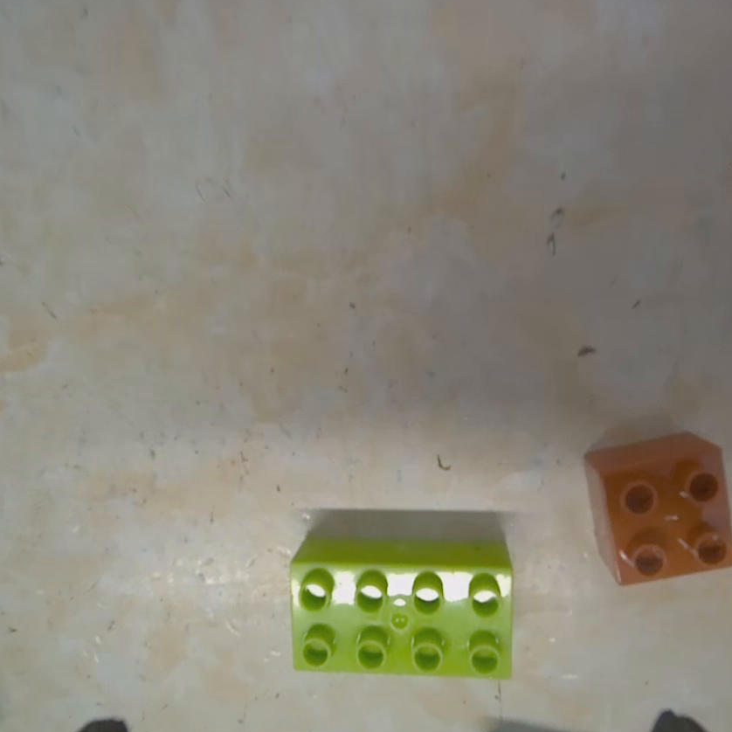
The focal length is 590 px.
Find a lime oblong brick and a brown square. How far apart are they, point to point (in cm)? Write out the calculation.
Lime oblong brick: pixel (401, 607), depth ≈ 16.9 cm
Brown square: pixel (658, 483), depth ≈ 15.6 cm
Offset across the image ≈ 7.6 cm
Depth offset = 16.9 − 15.6 = 1.3 cm
Straight-line distance = √(offset across the image² + depth offset²) = √(7.6² + 1.3²) = 7.7 cm
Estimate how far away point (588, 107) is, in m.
0.159
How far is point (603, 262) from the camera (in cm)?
16.5
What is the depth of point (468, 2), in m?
0.158
